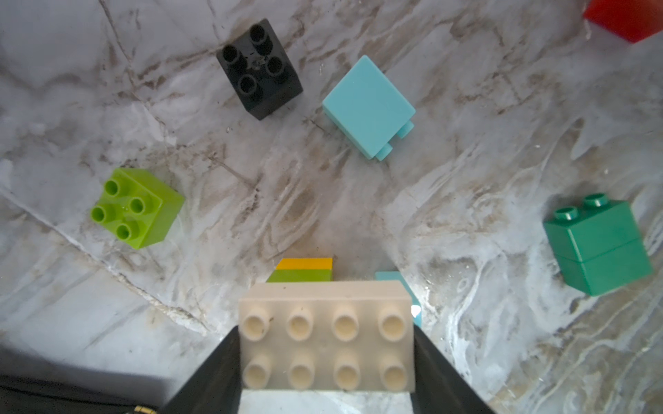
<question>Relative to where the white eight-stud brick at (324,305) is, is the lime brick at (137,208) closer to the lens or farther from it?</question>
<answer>farther</answer>
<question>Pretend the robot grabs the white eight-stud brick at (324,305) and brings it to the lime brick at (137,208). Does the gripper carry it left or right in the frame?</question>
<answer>left</answer>
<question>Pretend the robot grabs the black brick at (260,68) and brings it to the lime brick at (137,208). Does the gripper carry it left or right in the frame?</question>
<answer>left</answer>
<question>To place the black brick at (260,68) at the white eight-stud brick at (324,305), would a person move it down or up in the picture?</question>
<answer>down</answer>
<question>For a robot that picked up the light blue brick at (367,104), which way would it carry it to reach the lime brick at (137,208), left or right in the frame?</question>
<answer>left</answer>
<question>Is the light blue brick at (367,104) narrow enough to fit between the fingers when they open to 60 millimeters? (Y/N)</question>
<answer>Y</answer>
